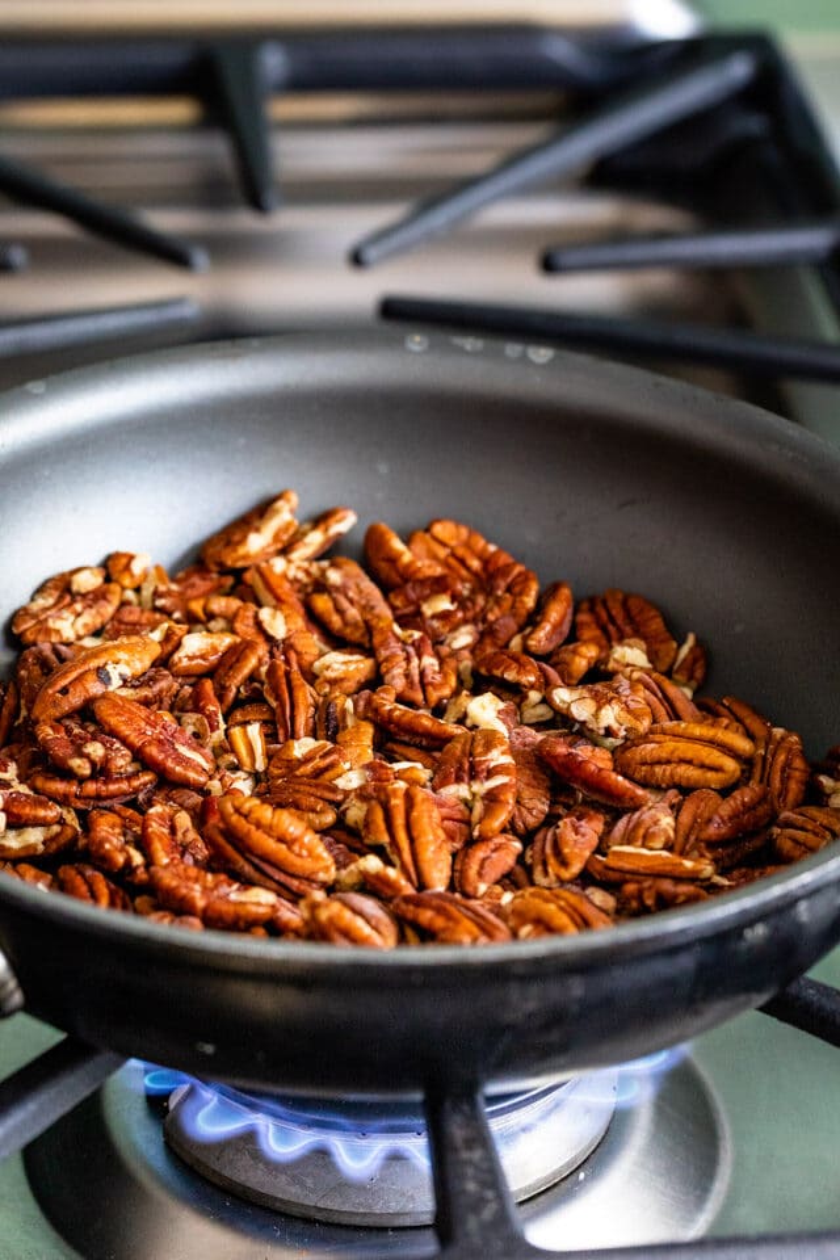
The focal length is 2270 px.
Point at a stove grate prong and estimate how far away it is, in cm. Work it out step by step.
Position in the image: (572, 150)
Edges: (352, 256), (757, 55)
Span in pixels = √((757 − 352)² + (256 − 55)²) = 452 px
True span ≈ 15.1 cm
Distance = focal length × true span ÷ span in pixels = 2270 × 15.1 ÷ 452 = 75.8 cm
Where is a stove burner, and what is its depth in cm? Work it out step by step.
Position in the image: (373, 1147)
Edges: (176, 1151), (601, 1135)
Span in pixels = √((601 − 176)² + (1151 − 1135)²) = 425 px
True span ≈ 9.1 cm
Distance = focal length × true span ÷ span in pixels = 2270 × 9.1 ÷ 425 = 48.6 cm
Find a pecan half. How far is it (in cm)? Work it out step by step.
Position in the image: (223, 901)
Edges: (150, 878), (305, 924)
Span in pixels = √((305 − 150)² + (924 − 878)²) = 162 px
True span ≈ 3.3 cm
Distance = focal length × true span ÷ span in pixels = 2270 × 3.3 ÷ 162 = 46.2 cm
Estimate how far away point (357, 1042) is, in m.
0.416
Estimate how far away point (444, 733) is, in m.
0.532
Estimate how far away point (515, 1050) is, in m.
0.422
